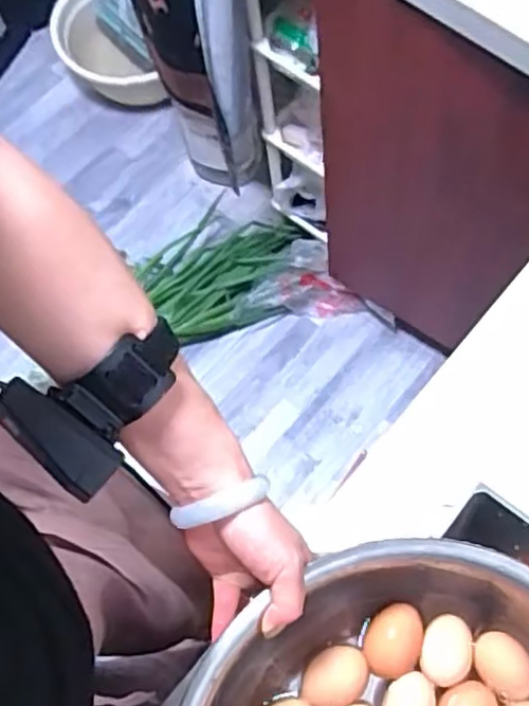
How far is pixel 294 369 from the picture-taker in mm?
1466

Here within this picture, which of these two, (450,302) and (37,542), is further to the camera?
(450,302)

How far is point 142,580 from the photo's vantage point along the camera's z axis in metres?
0.470

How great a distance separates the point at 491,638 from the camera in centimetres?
47.8

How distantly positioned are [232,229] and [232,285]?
6.91 inches

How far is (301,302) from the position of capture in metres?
1.500

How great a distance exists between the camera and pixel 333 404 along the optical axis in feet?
4.623

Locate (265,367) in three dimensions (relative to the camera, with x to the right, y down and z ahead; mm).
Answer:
(6, 41, 1509)

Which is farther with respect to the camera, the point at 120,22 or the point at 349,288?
the point at 120,22

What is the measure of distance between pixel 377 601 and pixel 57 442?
27.3 centimetres

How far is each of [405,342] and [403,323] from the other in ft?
0.132

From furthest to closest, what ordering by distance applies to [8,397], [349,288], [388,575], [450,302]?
[349,288] > [450,302] > [388,575] > [8,397]

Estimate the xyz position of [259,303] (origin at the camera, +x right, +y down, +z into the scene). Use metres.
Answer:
(-0.003, -0.093, 1.499)

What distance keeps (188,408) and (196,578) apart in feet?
0.949

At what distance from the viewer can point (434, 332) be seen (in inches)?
56.51

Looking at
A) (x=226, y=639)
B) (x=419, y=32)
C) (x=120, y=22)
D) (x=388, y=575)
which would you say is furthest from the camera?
(x=120, y=22)

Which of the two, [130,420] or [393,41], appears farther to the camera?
[393,41]

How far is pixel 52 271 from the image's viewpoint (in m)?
0.357

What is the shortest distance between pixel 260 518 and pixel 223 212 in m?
1.295

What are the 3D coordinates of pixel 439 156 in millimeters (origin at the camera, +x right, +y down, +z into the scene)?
(265, -283, 1061)

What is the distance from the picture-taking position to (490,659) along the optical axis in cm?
47.1

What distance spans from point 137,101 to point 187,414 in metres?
1.478

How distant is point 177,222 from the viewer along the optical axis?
67.39 inches
